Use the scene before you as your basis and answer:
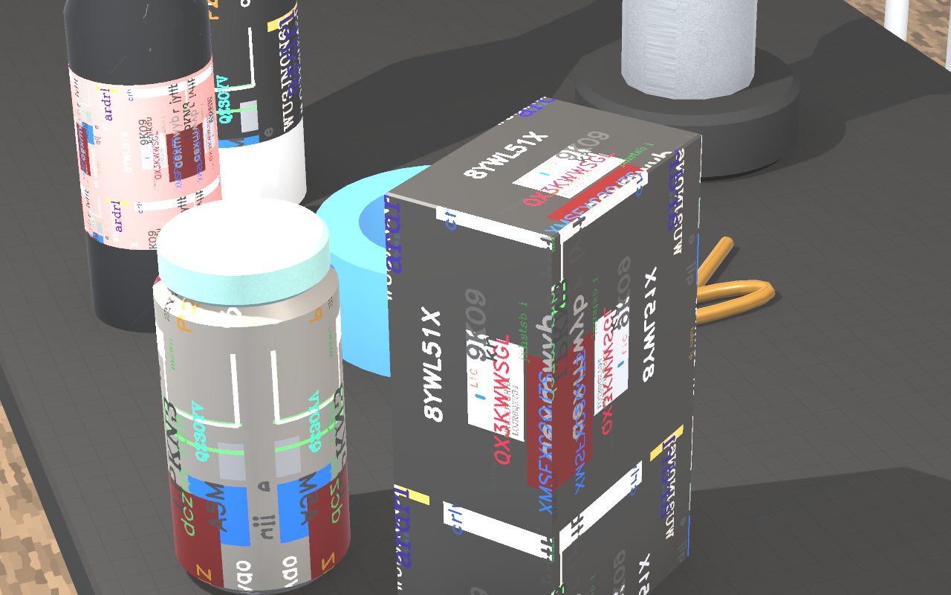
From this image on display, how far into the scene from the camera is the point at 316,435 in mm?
825

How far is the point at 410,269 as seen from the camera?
75.9 cm

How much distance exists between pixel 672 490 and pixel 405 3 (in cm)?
60.6

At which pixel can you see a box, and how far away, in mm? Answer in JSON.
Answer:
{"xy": [544, 356], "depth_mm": 742}

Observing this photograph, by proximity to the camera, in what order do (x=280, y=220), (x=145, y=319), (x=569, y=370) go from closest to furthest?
(x=569, y=370), (x=280, y=220), (x=145, y=319)

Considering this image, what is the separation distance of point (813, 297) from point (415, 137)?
0.840 feet

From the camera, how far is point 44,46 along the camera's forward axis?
52.50 inches

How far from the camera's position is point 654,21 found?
1.15 m

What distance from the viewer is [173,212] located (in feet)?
3.30

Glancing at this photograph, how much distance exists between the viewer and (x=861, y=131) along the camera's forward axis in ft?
3.98

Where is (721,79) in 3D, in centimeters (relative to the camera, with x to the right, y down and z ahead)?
(12.0, -10.6, 116.0)

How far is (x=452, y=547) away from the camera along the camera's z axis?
79.9cm

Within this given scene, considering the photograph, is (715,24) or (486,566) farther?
(715,24)

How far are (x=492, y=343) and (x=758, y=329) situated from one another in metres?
0.30

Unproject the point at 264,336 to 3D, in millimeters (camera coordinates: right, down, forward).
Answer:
(-71, 13, 797)

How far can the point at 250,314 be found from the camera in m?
0.80

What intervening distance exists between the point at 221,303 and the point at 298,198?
1.156ft

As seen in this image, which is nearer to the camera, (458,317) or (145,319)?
(458,317)
